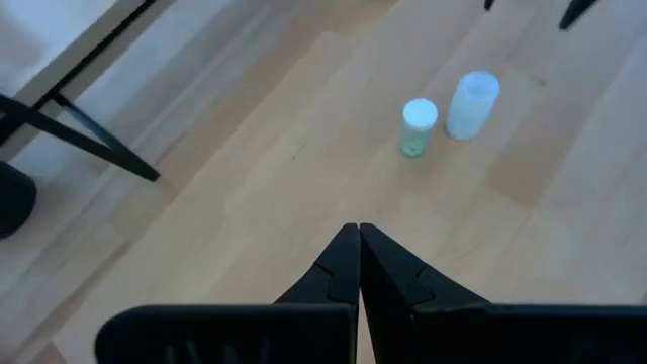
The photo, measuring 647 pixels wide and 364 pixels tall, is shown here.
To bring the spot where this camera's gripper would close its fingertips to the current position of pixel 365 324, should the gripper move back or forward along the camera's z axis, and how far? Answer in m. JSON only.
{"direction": "forward", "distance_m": 0.163}

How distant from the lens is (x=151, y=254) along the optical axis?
32.0 cm

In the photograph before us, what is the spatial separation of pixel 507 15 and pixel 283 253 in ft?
1.150

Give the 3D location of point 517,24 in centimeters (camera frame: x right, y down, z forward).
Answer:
(20.7, -17.4, 35.2)

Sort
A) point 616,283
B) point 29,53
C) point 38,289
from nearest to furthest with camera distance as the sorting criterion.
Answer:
point 29,53 → point 616,283 → point 38,289

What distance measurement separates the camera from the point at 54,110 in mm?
405

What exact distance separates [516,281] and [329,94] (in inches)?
9.86

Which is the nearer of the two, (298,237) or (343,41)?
(298,237)

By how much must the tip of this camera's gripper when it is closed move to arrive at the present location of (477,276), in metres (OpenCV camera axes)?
(0.116, 0.057, 0.162)

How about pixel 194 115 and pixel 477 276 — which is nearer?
pixel 477 276

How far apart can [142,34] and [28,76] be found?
252 millimetres

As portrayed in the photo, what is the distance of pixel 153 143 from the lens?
36.7 centimetres

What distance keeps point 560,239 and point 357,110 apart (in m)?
0.217

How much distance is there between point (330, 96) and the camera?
0.354 metres

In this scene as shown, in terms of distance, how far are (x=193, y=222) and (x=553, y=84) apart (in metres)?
0.384

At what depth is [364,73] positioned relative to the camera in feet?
1.174

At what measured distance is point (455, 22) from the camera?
0.364 meters

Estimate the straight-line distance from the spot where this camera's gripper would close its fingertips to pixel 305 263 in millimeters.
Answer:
196

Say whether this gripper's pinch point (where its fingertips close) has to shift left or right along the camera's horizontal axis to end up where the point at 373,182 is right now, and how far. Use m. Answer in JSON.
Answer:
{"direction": "right", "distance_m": 0.035}

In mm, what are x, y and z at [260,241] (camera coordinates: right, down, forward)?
(-62, 53, 310)

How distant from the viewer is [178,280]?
307mm

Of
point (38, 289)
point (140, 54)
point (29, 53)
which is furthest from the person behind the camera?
point (140, 54)

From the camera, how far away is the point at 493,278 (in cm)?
27.0

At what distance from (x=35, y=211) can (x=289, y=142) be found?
0.292 metres

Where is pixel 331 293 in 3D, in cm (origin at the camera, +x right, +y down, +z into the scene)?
(0.1, 2.1, 6.2)

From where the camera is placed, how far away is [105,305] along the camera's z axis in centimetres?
30.9

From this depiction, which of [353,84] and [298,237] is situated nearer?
[298,237]
